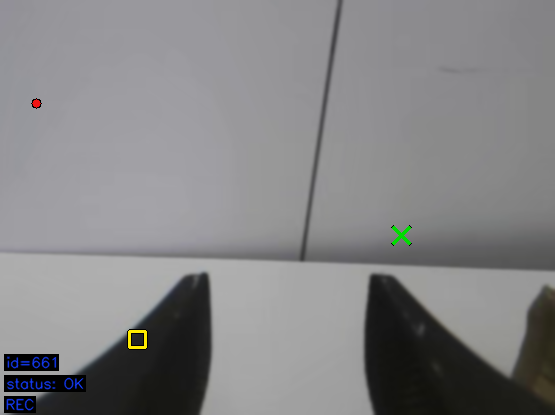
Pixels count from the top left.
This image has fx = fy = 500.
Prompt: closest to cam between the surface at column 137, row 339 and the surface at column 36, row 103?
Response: surface at column 137, row 339

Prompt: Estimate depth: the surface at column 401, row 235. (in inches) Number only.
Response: 25.2

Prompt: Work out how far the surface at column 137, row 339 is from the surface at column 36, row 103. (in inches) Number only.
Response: 19.3

